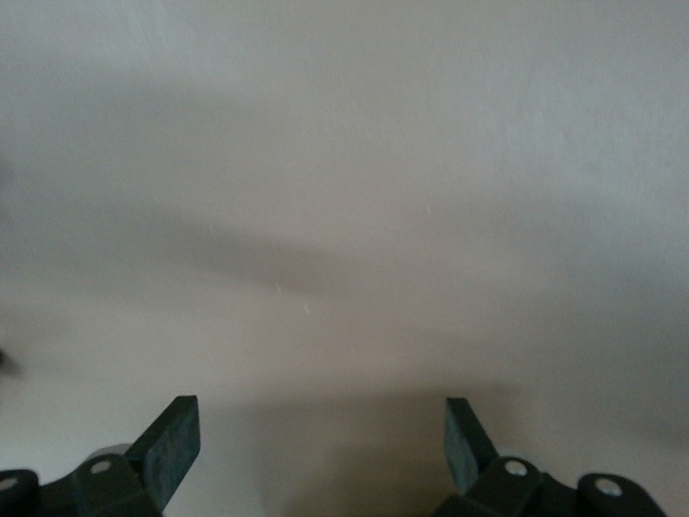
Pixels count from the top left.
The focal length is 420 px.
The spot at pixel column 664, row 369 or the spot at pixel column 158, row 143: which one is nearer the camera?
the spot at pixel column 158, row 143
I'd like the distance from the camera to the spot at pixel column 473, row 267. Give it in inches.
11.2 in
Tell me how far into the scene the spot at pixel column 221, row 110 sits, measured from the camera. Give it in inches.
10.1 in
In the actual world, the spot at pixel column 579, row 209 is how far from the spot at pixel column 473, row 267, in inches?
3.0 in
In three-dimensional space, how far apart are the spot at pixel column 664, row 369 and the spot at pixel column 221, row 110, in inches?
14.3 in
